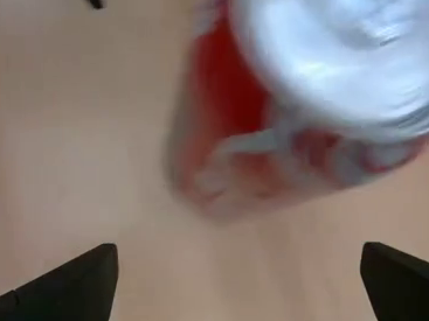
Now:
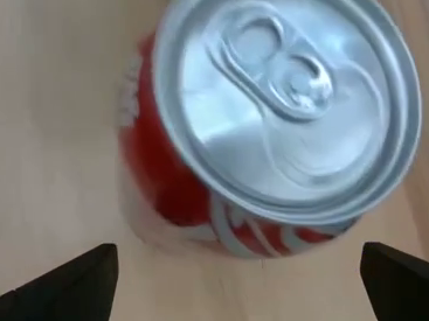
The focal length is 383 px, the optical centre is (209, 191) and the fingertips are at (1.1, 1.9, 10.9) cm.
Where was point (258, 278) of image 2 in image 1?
[310, 238]
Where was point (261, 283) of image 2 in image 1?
[313, 242]
